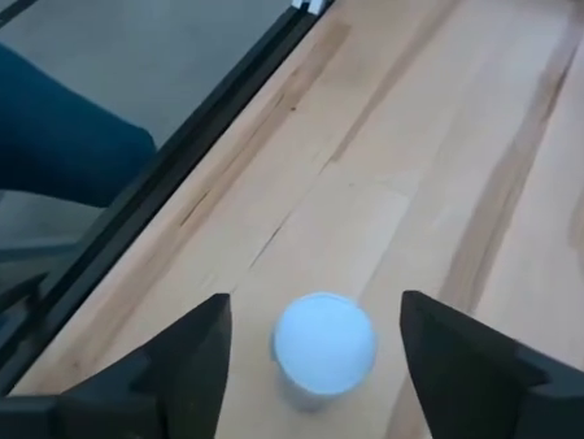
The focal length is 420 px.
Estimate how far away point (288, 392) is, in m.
0.158
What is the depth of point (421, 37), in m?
0.251
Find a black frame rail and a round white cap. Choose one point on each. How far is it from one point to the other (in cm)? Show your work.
Black frame rail: at (147, 195), depth ≈ 19.9 cm
Round white cap: at (325, 343), depth ≈ 10.5 cm
Gap in the image plane ≈ 8.4 cm
Depth gap = 19.9 − 10.5 = 9.4 cm
Straight-line distance = √(gap in the image plane² + depth gap²) = √(8.4² + 9.4²) = 12.6 cm
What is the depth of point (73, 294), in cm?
17.6
